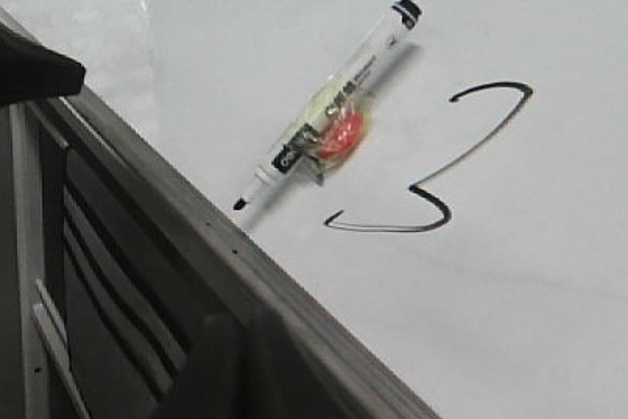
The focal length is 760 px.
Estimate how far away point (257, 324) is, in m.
0.11
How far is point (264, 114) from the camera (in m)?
0.45
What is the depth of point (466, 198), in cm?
32.8
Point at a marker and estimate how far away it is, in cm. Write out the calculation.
Location: (295, 144)
Edge pixels: (245, 206), (412, 2)
Size in pixels = √((412 − 245)² + (206 − 2)²) = 264 px
True size ≈ 13.2 cm
Distance from the camera = focal length × true size ÷ size in pixels = 760 × 13.2 ÷ 264 = 38.0 cm
